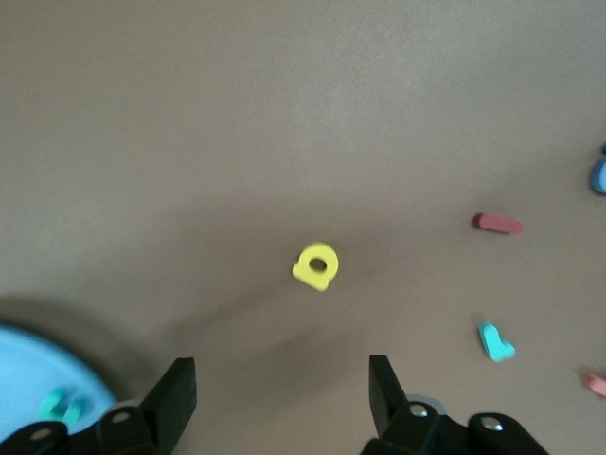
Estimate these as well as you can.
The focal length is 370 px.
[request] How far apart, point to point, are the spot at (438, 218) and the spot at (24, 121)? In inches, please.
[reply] Around 10.0 inches, point to point.
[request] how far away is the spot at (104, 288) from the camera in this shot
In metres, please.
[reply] It's 0.232 metres away.
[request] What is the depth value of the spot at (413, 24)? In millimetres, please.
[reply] 209 millimetres, roughly.
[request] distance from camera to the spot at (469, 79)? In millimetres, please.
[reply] About 216 millimetres.
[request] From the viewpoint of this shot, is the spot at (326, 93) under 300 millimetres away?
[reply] Yes
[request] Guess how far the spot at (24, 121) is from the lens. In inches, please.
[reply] Close to 8.3 inches.
